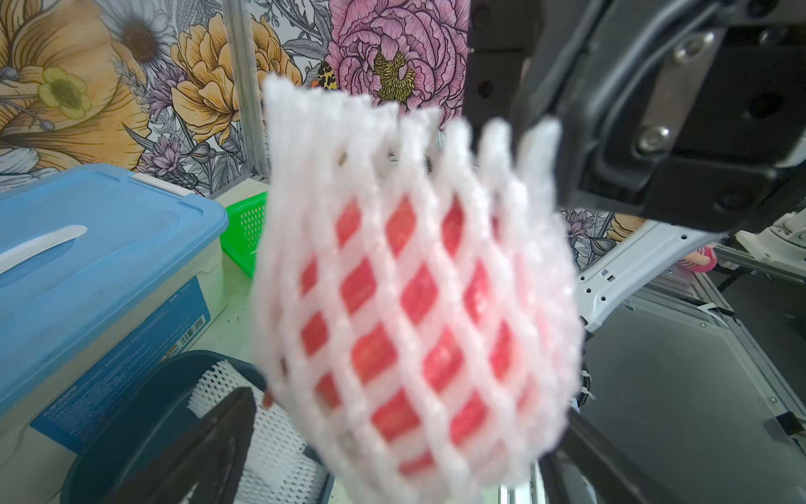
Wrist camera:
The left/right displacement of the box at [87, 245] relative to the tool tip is 33.9 cm left.
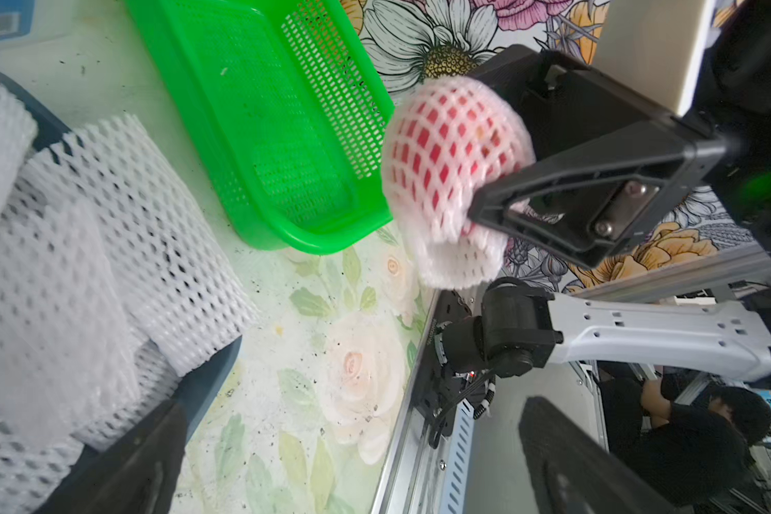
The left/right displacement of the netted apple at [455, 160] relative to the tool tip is 4.0 cm right.
